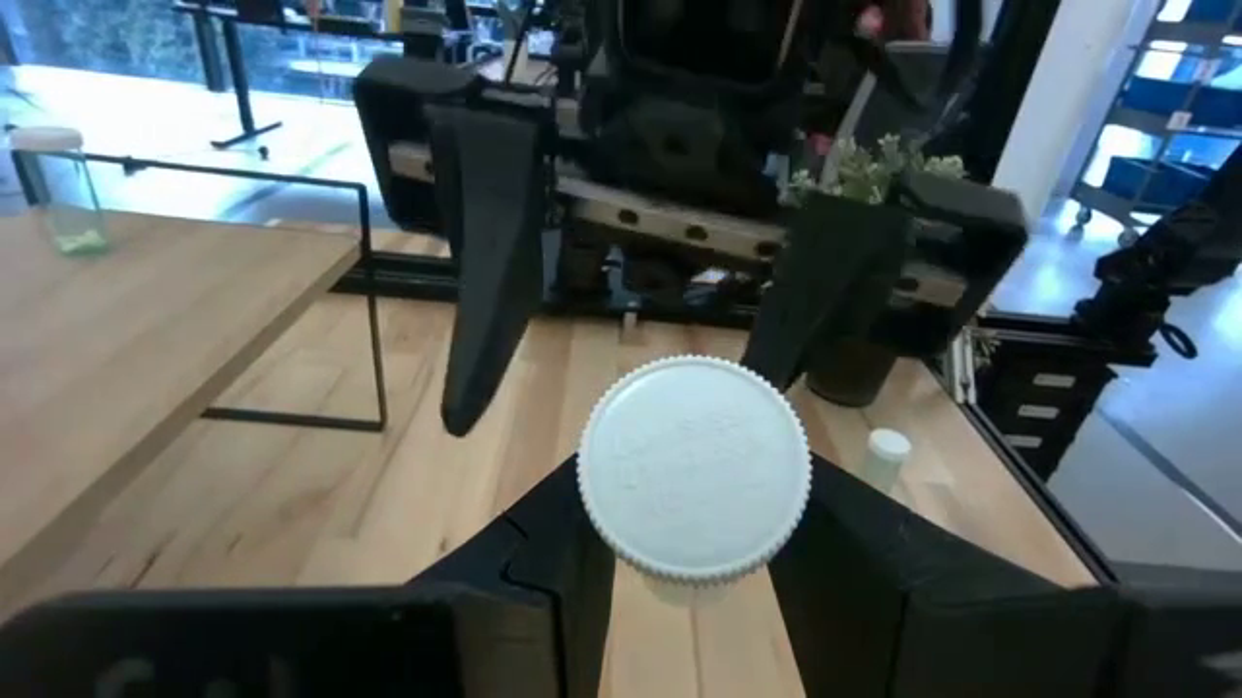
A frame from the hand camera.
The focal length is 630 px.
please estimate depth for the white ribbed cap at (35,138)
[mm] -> 311
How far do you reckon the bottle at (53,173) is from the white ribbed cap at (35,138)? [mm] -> 18
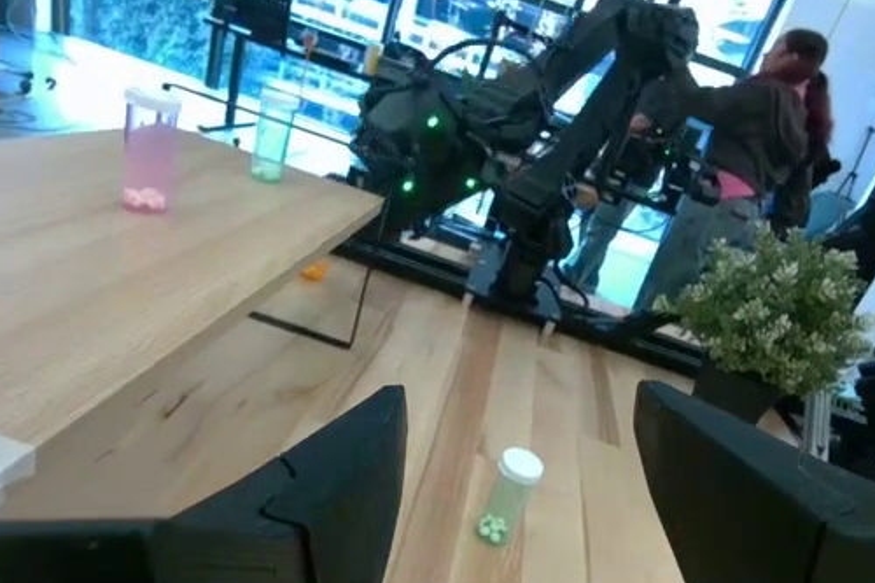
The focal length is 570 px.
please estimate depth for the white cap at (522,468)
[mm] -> 353
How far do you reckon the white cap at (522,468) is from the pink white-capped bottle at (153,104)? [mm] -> 285
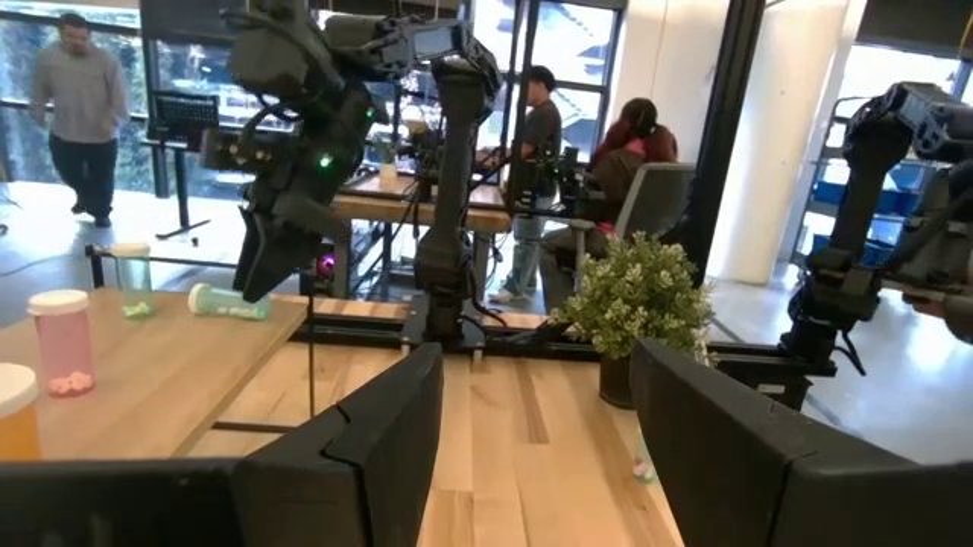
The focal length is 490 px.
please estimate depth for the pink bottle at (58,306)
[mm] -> 287
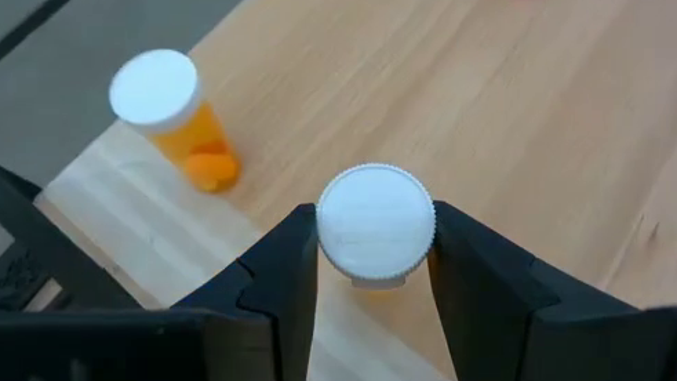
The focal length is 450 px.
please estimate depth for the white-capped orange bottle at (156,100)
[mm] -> 131
